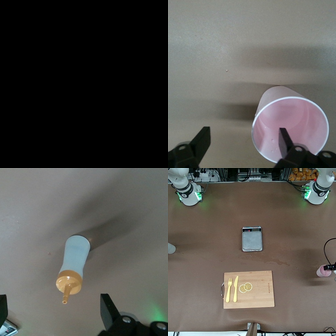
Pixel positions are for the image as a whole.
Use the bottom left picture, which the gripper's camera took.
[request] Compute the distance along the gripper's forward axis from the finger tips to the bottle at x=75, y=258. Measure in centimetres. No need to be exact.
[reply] around 21 centimetres
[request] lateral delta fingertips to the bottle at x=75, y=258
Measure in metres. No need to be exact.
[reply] right: 0.04 metres
